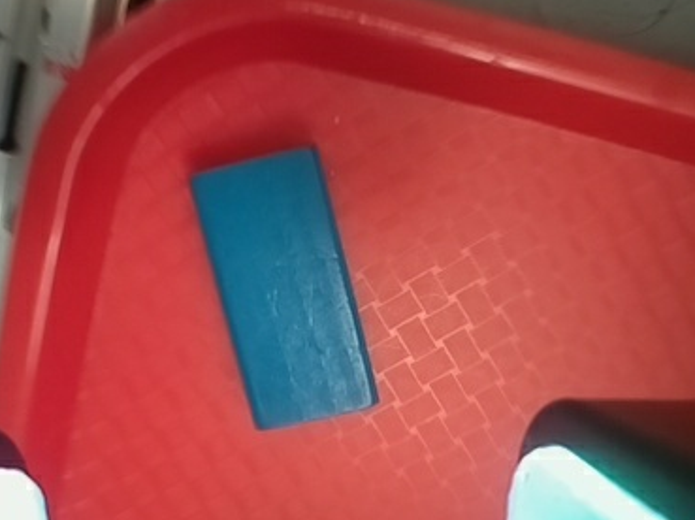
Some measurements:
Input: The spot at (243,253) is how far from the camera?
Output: About 0.176m.
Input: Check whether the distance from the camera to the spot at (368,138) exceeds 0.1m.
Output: Yes.
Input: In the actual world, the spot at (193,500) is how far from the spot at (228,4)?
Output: About 0.154m.
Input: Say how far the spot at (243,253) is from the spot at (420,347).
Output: About 0.065m.
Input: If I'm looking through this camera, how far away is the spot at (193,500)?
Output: About 0.201m.
